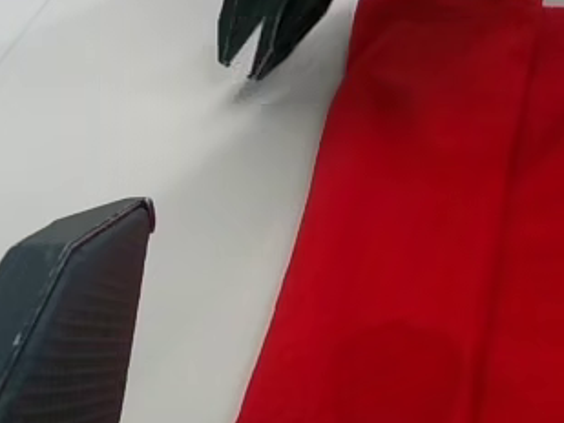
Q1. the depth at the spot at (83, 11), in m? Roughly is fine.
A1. 0.38 meters

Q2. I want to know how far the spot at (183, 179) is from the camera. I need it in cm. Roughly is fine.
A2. 28 centimeters

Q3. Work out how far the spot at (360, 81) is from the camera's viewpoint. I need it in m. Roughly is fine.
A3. 0.30 meters

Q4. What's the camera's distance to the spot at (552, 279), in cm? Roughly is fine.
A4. 22 centimeters

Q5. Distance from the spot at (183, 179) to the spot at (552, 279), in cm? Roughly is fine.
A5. 14 centimeters

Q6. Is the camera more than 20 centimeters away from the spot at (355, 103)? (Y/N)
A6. Y

